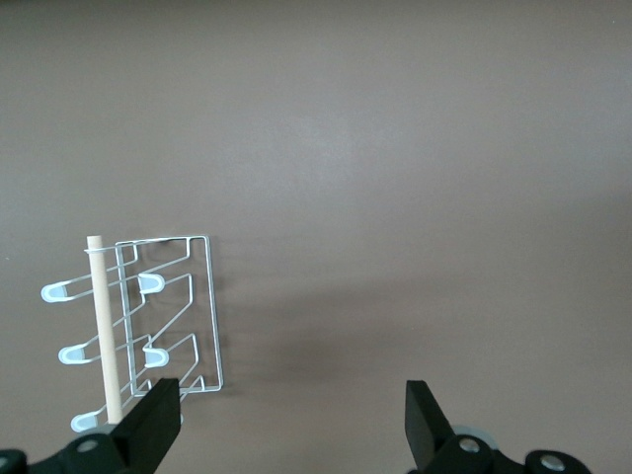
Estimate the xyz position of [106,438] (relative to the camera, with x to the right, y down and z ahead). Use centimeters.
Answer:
(-5.9, 5.5, 10.6)

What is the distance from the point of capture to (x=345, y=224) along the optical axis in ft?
1.74

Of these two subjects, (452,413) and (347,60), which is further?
(452,413)

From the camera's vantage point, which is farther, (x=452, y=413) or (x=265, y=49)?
(x=452, y=413)

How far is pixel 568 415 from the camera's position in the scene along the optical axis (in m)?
0.56

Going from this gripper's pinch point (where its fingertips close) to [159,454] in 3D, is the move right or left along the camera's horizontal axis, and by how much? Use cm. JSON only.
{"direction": "left", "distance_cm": 4.6}

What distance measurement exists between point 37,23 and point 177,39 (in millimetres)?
189

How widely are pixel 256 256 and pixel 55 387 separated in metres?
0.35

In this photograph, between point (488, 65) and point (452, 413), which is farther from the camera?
point (452, 413)

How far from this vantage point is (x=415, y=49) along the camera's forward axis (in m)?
0.51

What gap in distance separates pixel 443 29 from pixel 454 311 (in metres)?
0.39

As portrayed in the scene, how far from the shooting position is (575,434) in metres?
0.56

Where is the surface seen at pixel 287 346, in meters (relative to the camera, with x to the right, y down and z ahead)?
(-0.045, 0.150, 0.547)

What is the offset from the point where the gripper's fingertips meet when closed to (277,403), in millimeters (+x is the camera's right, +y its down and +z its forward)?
(-50, 174, 391)

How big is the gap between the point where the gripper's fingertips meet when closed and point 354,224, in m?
0.38

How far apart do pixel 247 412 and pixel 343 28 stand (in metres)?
0.55

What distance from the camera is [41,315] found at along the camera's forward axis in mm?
545

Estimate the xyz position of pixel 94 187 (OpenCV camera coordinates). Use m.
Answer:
(-0.312, -0.075, 0.528)

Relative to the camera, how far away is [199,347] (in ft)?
1.79

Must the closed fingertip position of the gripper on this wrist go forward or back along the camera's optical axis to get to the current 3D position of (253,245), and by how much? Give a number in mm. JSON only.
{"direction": "forward", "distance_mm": 369}

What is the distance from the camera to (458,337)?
0.55m

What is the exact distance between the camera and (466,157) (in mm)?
523

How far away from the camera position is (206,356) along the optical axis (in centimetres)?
54.8

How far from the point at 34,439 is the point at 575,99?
91.1 cm

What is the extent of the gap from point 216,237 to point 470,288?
0.36 m
